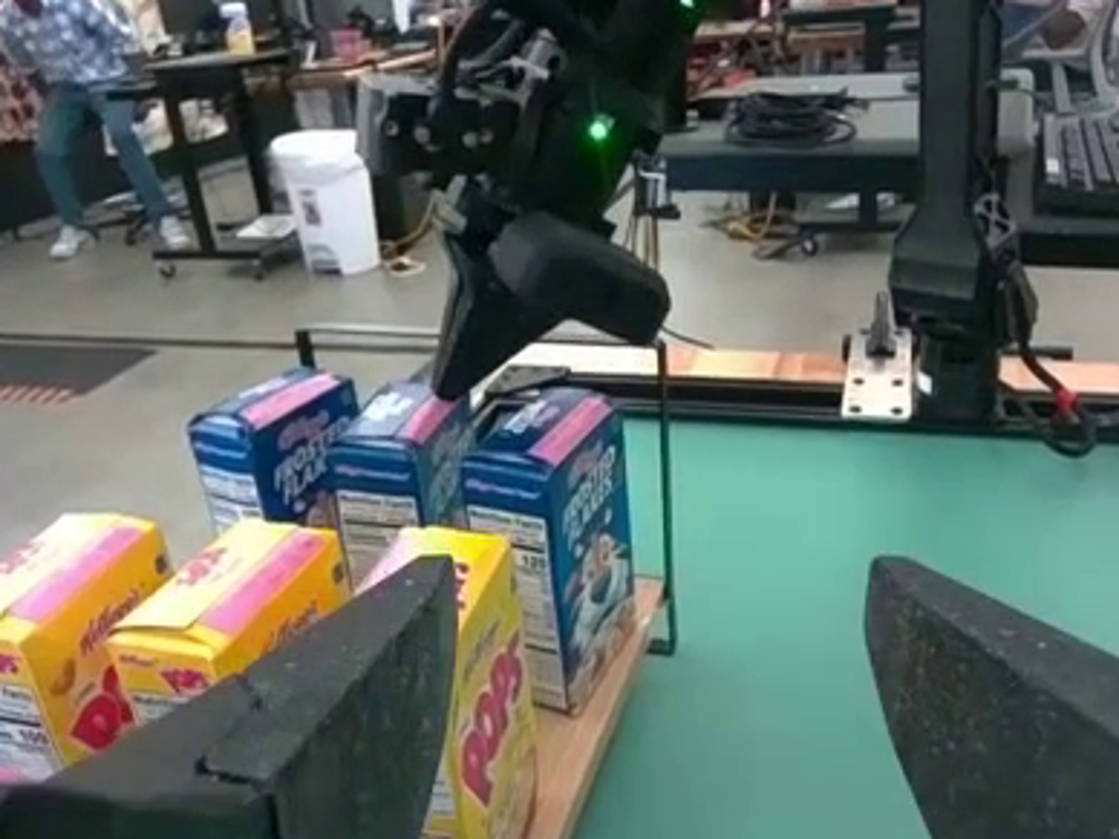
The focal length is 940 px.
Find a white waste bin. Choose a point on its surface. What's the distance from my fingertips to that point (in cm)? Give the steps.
Where the fingertips would meet: at (665, 596), depth: about 11.0 cm
White waste bin: at (318, 162), depth: about 414.4 cm
Forward = object depth - fingertip depth = 414.4 - 11.0 = 403.4 cm
Right of the fingertips: about -116.7 cm
Down from the fingertips: about -121.9 cm
Total distance = sqrt(forward^2 + right^2 + down^2) = sqrt(403.4^2 + (-116.7)^2 + (-121.9)^2) = 437.3 cm
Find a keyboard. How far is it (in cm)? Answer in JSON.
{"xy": [1111, 177], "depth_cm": 99.6}
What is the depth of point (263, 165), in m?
4.875
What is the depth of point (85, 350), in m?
3.667
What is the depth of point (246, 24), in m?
4.225
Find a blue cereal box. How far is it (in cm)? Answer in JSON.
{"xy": [266, 433], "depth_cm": 41.7}
